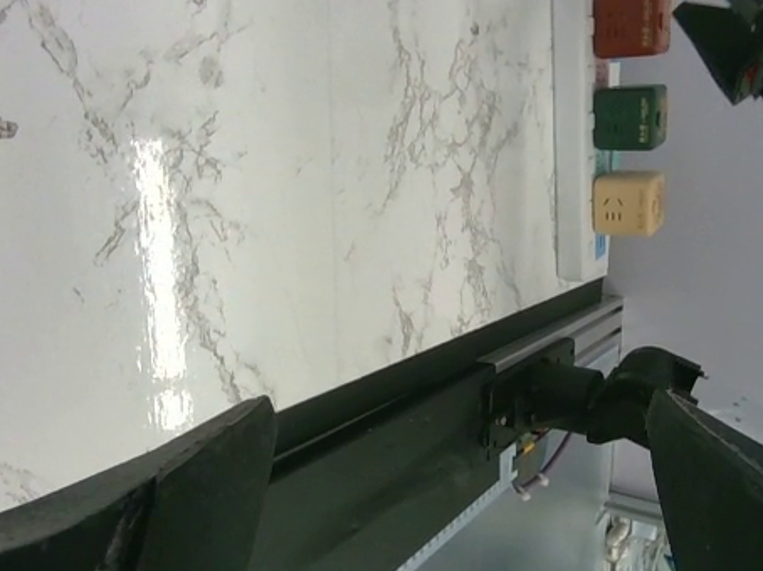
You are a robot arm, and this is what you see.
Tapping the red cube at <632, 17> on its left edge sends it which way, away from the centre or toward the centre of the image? away from the centre
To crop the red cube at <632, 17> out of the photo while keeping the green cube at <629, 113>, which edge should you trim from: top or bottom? top
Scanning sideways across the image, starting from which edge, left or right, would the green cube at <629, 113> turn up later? left
